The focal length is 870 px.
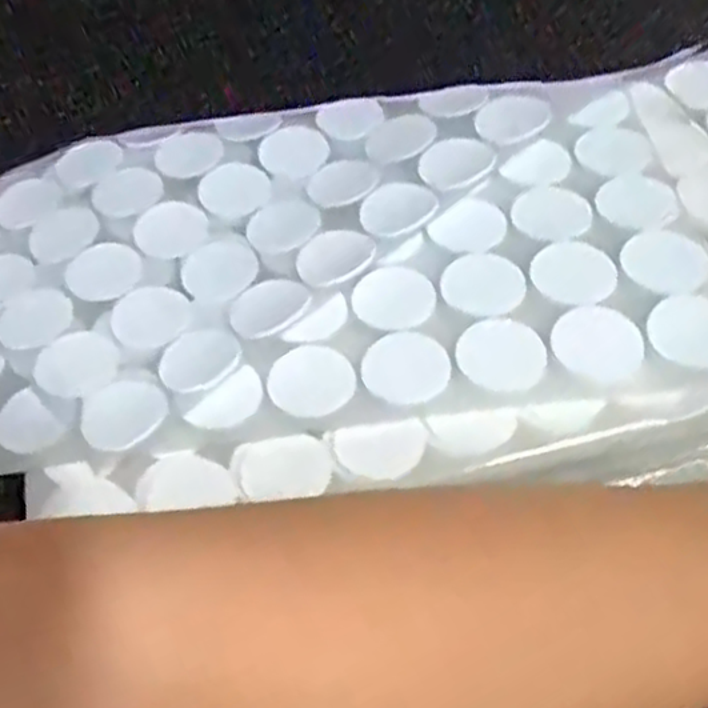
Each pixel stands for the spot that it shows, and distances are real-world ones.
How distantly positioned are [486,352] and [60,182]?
0.627 feet

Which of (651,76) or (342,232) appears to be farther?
(651,76)

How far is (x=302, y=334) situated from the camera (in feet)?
0.95

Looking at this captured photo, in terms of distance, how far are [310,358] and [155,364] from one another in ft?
0.17

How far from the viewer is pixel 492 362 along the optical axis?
0.28 m

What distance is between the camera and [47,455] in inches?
10.90

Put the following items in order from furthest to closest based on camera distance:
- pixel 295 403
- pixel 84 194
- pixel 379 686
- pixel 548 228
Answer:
pixel 84 194, pixel 548 228, pixel 295 403, pixel 379 686

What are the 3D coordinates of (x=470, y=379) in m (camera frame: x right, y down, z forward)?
(0.036, 0.008, 0.277)

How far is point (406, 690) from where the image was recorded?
7.44 inches

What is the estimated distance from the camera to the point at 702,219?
1.026 ft

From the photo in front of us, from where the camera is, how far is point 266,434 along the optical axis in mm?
276

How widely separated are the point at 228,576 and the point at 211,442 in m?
0.09

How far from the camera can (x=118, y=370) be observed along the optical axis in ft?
0.95

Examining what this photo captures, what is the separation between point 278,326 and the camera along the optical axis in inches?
11.44

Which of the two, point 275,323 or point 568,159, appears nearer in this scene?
point 275,323

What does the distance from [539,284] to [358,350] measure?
0.07 metres

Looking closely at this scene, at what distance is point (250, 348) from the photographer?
0.29 m

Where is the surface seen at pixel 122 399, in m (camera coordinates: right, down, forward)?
(-0.076, 0.015, 0.282)

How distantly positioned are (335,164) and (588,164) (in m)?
0.09

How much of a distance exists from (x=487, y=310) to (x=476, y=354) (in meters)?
0.02

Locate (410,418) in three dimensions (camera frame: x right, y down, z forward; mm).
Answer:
(17, 20, 273)

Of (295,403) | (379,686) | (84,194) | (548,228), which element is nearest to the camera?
(379,686)

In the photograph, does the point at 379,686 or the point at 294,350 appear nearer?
the point at 379,686
